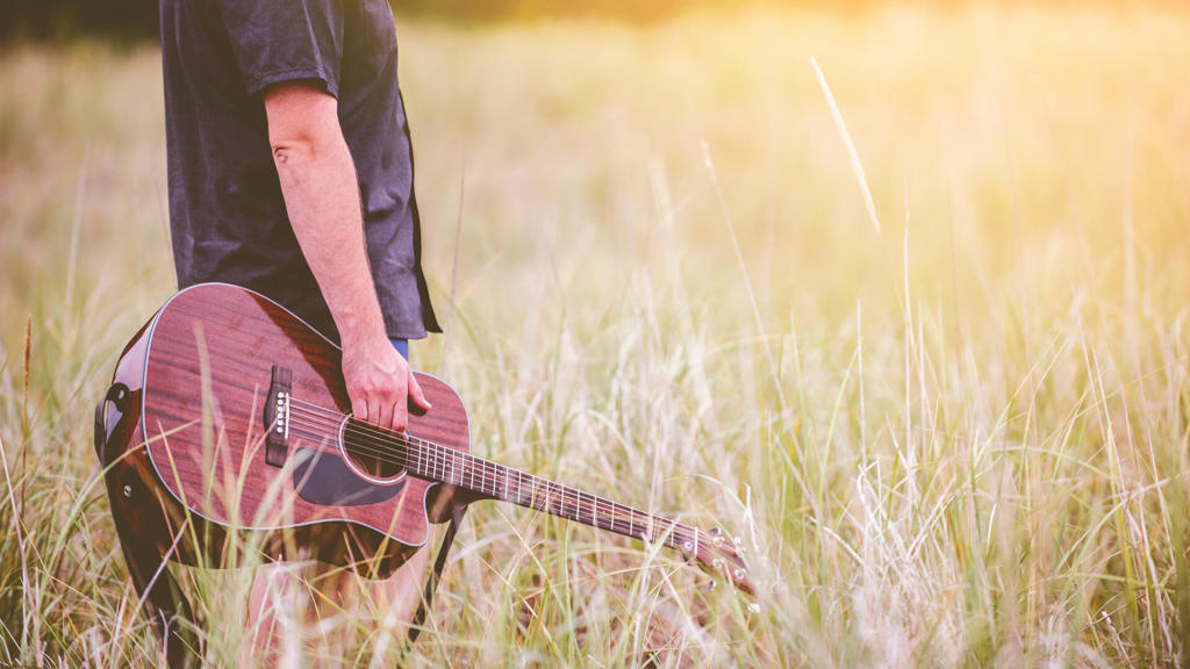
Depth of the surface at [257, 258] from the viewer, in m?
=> 1.56 m.
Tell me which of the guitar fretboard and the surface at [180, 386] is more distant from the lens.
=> The guitar fretboard.
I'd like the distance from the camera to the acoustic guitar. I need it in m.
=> 1.49 m.
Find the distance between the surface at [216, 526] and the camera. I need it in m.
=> 1.39 m.
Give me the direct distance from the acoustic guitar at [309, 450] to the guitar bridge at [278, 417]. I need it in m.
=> 0.07 m.
